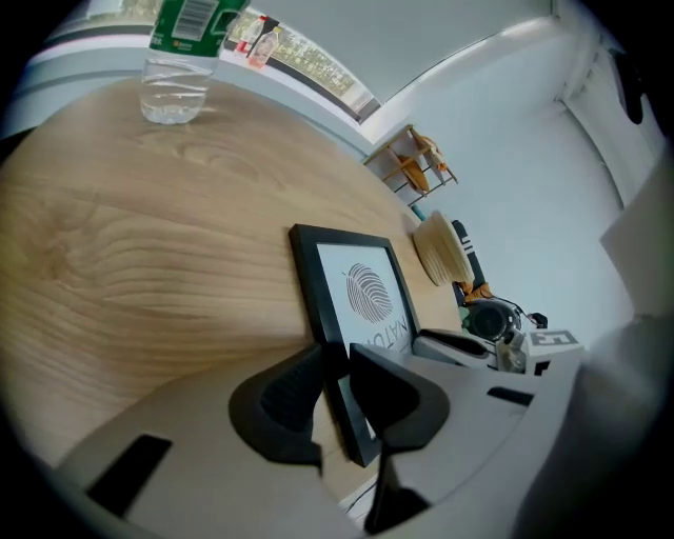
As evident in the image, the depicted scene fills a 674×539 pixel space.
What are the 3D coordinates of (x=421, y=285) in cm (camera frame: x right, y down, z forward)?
(16.9, 4.0, 29.9)

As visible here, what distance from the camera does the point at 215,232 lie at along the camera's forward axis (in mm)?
80

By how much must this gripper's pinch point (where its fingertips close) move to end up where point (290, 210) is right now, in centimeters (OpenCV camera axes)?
(-4.9, -10.2, 1.9)

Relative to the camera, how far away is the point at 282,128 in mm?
172

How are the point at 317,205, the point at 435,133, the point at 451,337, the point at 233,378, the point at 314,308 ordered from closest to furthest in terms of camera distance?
1. the point at 233,378
2. the point at 314,308
3. the point at 317,205
4. the point at 451,337
5. the point at 435,133

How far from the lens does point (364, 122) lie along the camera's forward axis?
1.075 metres

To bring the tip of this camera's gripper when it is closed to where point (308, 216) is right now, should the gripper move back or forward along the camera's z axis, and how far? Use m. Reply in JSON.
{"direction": "forward", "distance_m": 0.032}

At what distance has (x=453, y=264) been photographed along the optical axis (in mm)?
312

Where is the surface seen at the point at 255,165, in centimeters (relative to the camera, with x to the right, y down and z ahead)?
(-7.5, -9.0, 12.0)

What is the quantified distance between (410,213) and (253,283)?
0.513m

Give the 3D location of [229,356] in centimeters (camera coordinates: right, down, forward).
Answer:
(-5.4, 4.5, 6.3)

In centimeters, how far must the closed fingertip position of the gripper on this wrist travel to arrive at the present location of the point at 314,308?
3.4

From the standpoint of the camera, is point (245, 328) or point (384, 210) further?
point (384, 210)

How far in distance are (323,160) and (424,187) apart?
1.553 metres

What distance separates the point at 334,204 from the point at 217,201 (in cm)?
12.4

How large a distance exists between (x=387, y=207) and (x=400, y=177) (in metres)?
1.771

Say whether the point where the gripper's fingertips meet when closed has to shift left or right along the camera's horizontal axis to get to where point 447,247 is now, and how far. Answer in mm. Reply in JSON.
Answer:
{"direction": "right", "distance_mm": 228}

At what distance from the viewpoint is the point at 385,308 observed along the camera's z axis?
0.477ft

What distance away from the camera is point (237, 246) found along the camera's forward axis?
0.088 meters

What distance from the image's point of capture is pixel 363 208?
0.234 metres

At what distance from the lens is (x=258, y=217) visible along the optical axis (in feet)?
0.345

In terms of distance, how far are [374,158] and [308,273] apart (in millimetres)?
1471

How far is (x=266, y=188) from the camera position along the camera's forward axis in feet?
0.394

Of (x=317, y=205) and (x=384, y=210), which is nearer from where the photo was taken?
(x=317, y=205)

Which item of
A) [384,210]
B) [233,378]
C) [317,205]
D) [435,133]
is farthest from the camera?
[435,133]

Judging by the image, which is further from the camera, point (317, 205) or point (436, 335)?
point (436, 335)

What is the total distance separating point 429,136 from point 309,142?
1.595 m
